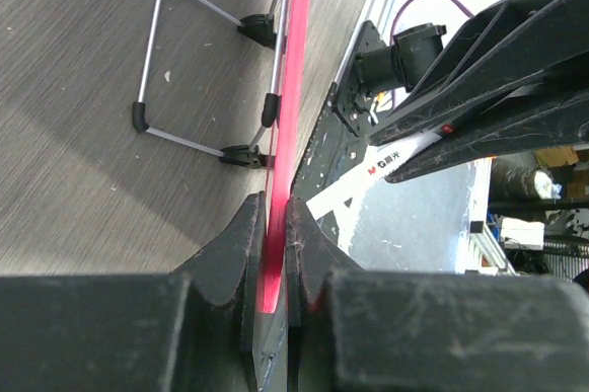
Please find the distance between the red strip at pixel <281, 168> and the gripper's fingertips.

roughly 14mm

